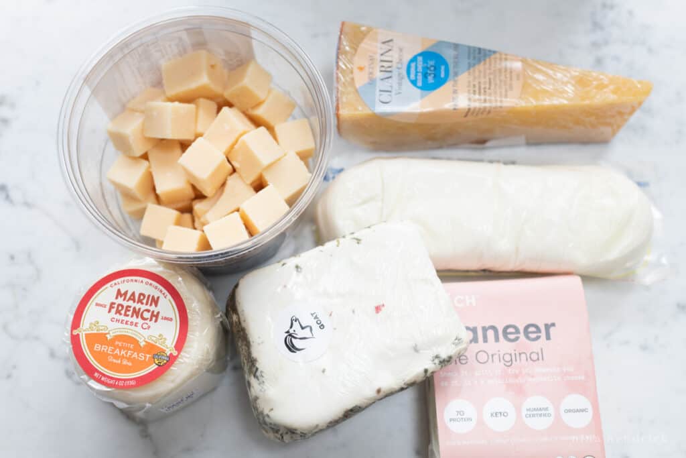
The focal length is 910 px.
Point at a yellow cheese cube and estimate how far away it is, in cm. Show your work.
Location: (193, 77)
Opposite edges: (163, 80), (226, 73)
Size in the image = √((226 − 163)² + (80 − 73)²) = 63 px
Physical size ≈ 2.9 cm
Distance = focal length × physical size ÷ size in the image = 910 × 2.9 ÷ 63 = 41.9 cm
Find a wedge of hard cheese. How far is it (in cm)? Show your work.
Location: (467, 93)
Opposite edges: (336, 80), (638, 107)
Size in the image = √((638 − 336)² + (107 − 80)²) = 303 px
Physical size ≈ 14.6 cm
Distance = focal length × physical size ÷ size in the image = 910 × 14.6 ÷ 303 = 43.8 cm
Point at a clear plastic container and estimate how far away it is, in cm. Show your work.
Location: (142, 73)
Opposite edges: (61, 163), (313, 64)
Size in the image = √((313 − 61)² + (163 − 64)²) = 271 px
Physical size ≈ 12.4 cm
Distance = focal length × physical size ÷ size in the image = 910 × 12.4 ÷ 271 = 41.6 cm
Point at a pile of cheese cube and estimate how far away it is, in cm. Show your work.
Location: (210, 153)
Opposite edges: (121, 203), (294, 106)
Size in the image = √((294 − 121)² + (203 − 106)²) = 198 px
Physical size ≈ 9.0 cm
Distance = focal length × physical size ÷ size in the image = 910 × 9.0 ÷ 198 = 41.4 cm
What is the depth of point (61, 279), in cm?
43.8
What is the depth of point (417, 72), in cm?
43.8
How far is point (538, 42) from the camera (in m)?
0.46
